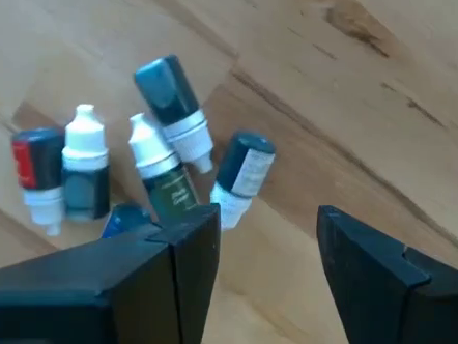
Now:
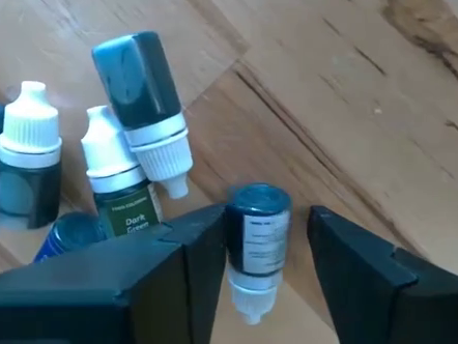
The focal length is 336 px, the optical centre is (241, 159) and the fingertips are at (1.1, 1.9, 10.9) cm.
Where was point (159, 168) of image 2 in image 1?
[191, 151]
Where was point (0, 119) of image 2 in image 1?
[60, 138]
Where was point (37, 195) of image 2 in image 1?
[96, 191]
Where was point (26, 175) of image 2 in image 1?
[88, 176]
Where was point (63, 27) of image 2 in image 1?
[100, 62]
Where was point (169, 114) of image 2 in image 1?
[193, 110]
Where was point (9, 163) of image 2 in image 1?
[74, 169]
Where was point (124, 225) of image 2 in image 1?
[171, 198]
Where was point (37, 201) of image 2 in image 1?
[97, 196]
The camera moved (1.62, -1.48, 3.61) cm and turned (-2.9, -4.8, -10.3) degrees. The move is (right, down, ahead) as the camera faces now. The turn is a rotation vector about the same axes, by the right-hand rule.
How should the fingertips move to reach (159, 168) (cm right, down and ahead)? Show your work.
In image 1: (191, 151)
Lens distortion: small
Without the rotation = (191, 151) rotated by (2.9, 4.8, 10.3) degrees = (223, 128)
Shift in x = 223 − 159 = 64 px
Pixels from centre = 223 − 241 = -18 px
Depth = (focal length × move right − pixels from centre × move ahead) ÷ shift = (336 × 1.62 − (-18) × 3.61) ÷ 64 = (544.32 − (-64.98)) ÷ 64 = 609.3 ÷ 64 = 9.5 cm
Right of the camera = (x − centre x) × depth ÷ focal length = (159 − 241) × 9.5 ÷ 336 = -2.3 cm
Down from the camera = (y − centre y) × depth ÷ focal length = (168 − 159) × 9.5 ÷ 336 = 0.3 cm
From the fingertips = (right, down, depth) − fingertips = (-2.3, 0.3, 9.5) − (1.1, 1.9, 10.9) = (-3.4, -1.6, -1.4) cm
Between the fingers? no
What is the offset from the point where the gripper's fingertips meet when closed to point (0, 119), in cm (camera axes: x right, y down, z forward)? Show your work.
In image 1: (60, 138)
Lens distortion: small
Without the rotation = (60, 138) rotated by (2.9, 4.8, 10.3) degrees = (101, 94)
Shift in x = 101 − 0 = 101 px
Pixels from centre = 101 − 241 = -140 px
Depth = (focal length × move right − pixels from centre × move ahead) ÷ shift = (336 × 1.62 − (-140) × 3.61) ÷ 101 = (544.32 − (-505.4)) ÷ 101 = 1049.72 ÷ 101 = 10.4 cm
Right of the camera = (x − centre x) × depth ÷ focal length = (0 − 241) × 10.4 ÷ 336 = -7.5 cm
Down from the camera = (y − centre y) × depth ÷ focal length = (119 − 159) × 10.4 ÷ 336 = -1.2 cm
From the fingertips = (right, down, depth) − fingertips = (-7.5, -1.2, 10.4) − (1.1, 1.9, 10.9) = (-8.6, -3.1, -0.5) cm
Between the fingers? no
